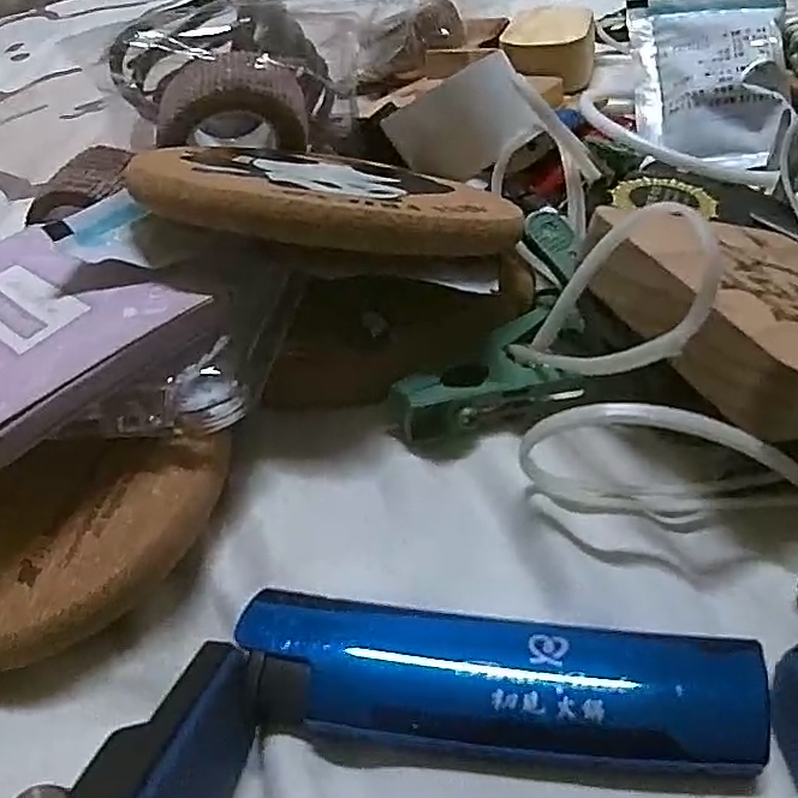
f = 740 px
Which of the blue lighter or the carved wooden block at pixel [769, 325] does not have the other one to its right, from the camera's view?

the carved wooden block

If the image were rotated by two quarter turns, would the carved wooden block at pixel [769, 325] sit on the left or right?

left

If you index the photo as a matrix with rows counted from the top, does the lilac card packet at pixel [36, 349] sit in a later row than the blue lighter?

no

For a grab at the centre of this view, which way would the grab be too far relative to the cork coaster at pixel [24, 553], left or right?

right

